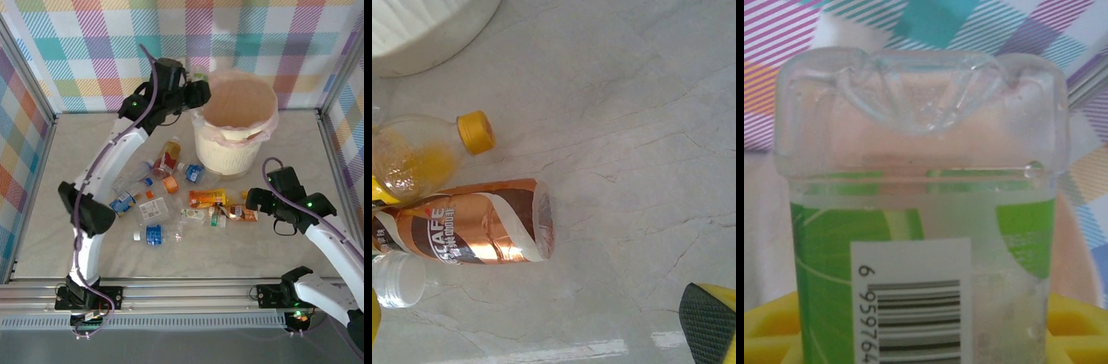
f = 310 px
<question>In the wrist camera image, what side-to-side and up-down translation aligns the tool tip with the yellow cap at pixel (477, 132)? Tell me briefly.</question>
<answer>Correction is 3.5 centimeters to the left and 1.2 centimeters up.</answer>
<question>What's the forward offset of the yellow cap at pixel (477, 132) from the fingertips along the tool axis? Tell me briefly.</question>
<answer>Around 14.2 centimeters to go.</answer>
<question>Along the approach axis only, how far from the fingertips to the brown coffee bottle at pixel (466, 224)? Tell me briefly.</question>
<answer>Close to 9.5 centimeters.</answer>
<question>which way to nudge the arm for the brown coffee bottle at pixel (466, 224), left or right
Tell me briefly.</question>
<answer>Left, as far as I can tell.</answer>
